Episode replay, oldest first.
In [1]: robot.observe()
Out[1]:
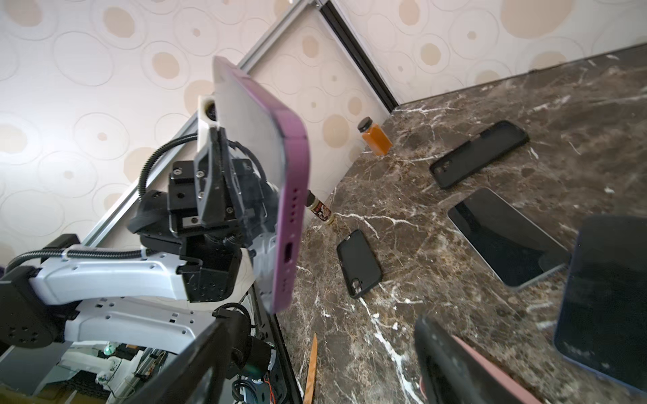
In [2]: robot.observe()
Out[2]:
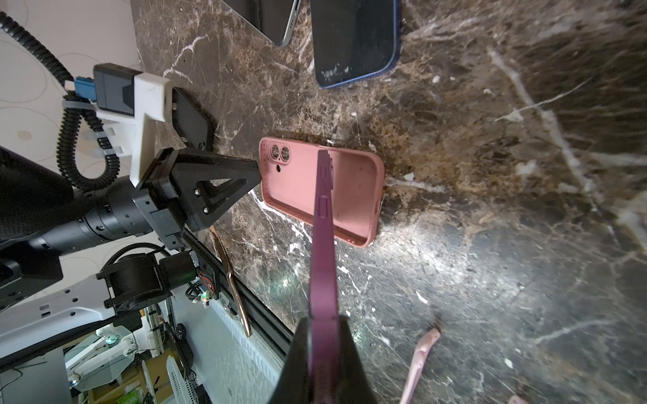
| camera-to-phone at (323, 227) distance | 0.09m |
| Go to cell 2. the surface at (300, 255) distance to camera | 0.26m |
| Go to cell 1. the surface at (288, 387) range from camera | 0.40m |
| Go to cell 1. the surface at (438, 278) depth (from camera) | 0.33m |
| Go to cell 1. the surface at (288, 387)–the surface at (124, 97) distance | 0.70m |
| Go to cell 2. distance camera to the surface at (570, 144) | 0.11m |
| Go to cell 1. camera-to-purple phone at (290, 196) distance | 0.06m |
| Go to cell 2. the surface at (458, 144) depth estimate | 0.14m |
